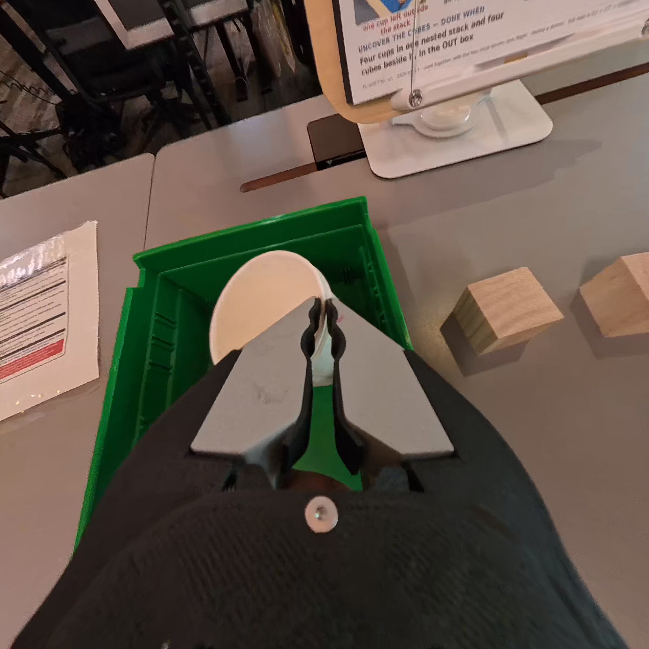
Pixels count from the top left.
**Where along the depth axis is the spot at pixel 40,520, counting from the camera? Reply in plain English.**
Its depth is about 27.1 cm.

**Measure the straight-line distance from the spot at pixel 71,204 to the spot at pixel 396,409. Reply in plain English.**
That's roughly 64.8 cm.

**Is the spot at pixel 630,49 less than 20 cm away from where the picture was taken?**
No

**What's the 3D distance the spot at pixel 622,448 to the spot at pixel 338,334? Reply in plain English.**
Around 26.1 cm, point to point.

